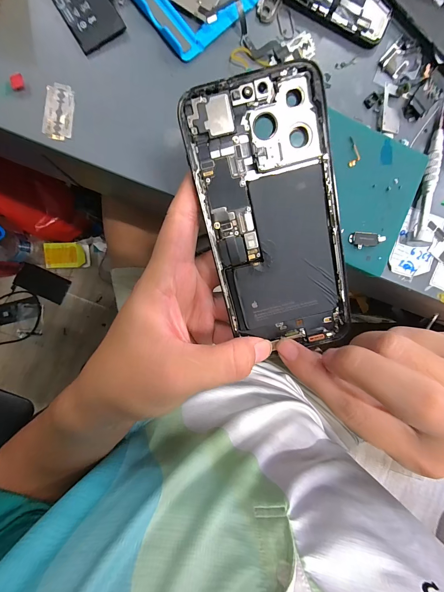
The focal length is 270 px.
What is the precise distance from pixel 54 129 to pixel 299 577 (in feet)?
1.195

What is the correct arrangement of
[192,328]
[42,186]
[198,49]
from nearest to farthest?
[192,328] < [198,49] < [42,186]

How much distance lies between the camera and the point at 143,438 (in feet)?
0.909

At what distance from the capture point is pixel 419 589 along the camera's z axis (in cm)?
18.9

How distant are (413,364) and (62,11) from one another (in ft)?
1.115

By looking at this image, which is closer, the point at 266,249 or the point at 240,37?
the point at 266,249

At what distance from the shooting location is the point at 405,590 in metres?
0.188

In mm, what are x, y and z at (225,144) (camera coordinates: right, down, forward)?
(2, -82, 145)

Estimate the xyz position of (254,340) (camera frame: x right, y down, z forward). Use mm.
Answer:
(20, 28, 168)

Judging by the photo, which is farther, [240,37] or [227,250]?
[240,37]

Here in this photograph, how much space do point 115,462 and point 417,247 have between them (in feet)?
1.115

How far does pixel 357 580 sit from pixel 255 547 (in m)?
0.074

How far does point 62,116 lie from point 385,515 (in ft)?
1.491

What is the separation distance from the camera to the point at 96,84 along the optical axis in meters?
0.212

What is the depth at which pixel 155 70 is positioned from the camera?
0.702 ft

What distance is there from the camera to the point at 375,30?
8.69 inches

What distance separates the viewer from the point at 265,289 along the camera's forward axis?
0.555 ft

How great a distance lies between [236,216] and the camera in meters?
0.156

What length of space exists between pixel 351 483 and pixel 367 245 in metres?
0.256

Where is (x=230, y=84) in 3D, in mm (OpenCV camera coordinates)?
(4, -108, 136)

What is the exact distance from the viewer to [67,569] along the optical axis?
16.1 centimetres

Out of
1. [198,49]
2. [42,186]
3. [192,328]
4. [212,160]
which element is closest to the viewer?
[212,160]

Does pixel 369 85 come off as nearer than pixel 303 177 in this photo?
No
